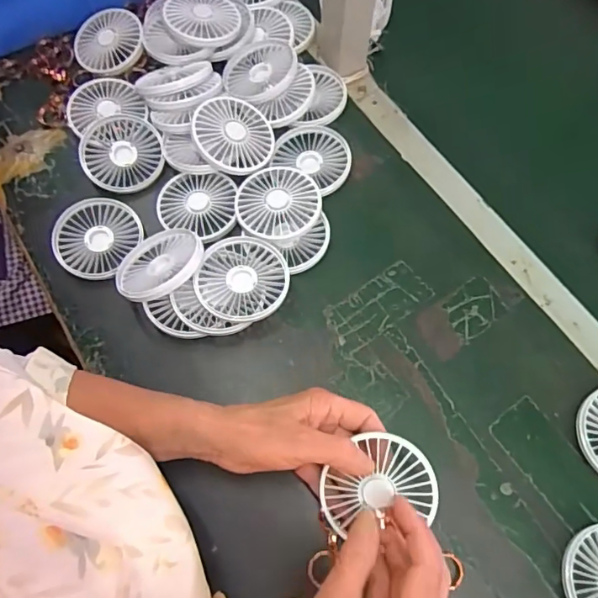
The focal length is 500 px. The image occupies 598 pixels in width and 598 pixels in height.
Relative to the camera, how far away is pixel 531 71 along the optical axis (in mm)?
679

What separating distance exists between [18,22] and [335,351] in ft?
1.837

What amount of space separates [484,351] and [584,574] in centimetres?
19.6

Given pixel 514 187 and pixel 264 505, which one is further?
pixel 514 187

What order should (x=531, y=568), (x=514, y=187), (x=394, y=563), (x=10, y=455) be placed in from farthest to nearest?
(x=514, y=187) → (x=531, y=568) → (x=394, y=563) → (x=10, y=455)

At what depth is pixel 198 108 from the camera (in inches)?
20.82

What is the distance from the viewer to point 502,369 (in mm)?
462

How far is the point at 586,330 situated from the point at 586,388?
6.1cm

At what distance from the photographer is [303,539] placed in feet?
1.448

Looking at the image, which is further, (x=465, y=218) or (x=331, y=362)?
(x=465, y=218)

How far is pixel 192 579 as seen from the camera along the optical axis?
29.8cm

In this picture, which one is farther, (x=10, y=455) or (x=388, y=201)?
(x=388, y=201)

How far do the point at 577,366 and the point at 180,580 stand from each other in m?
0.388

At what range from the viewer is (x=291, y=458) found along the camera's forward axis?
0.346m

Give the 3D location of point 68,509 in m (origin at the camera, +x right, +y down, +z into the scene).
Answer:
(-0.124, 0.114, 0.264)

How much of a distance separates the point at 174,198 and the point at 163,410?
9.99 inches

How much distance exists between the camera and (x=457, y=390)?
0.456 metres

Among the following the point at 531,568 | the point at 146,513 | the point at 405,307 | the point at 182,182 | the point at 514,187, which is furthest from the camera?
the point at 514,187

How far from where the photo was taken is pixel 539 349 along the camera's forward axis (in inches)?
18.46

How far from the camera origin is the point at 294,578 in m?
0.431

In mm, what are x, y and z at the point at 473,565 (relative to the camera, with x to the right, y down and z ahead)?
(144, 219, 398)

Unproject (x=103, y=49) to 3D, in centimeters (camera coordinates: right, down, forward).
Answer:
(-23.1, -29.4, 60.9)

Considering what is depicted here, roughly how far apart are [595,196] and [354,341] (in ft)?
1.613
